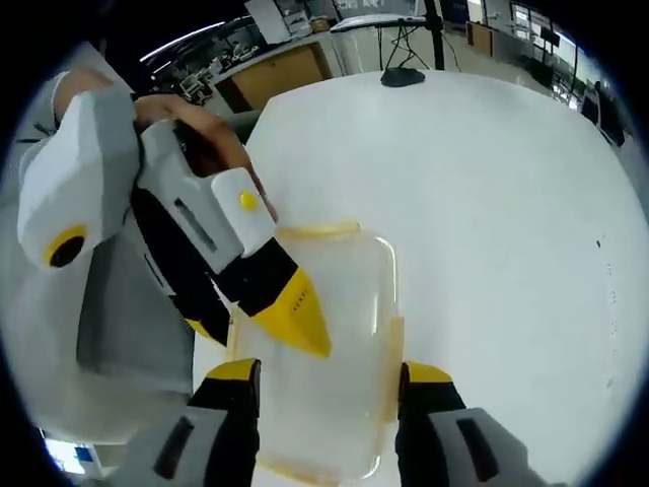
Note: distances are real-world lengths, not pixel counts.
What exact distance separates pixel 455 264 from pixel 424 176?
0.114m

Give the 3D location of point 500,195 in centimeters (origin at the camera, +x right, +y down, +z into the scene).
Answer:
(20.9, -7.6, 18.4)

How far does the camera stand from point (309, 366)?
0.184 metres

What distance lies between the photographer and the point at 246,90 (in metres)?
1.428

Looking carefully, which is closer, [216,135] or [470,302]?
[216,135]

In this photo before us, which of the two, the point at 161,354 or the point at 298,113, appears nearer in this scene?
the point at 161,354

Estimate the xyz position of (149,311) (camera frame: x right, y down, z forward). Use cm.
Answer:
(-25.0, 7.5, 22.0)

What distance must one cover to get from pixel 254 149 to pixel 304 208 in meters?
0.206

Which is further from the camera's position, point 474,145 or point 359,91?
point 359,91

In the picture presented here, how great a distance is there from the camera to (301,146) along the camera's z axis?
0.307m

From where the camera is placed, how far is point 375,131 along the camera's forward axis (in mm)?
274

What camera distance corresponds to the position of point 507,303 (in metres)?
0.147

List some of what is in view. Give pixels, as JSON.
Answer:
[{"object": "black round-based stand", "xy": [404, 73]}, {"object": "wooden counter", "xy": [279, 70]}]

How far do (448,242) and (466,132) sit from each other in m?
0.203

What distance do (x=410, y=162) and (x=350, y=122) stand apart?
140 mm

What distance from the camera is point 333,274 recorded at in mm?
211

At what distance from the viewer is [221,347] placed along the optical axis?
0.220 m

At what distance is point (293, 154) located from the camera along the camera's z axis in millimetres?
305
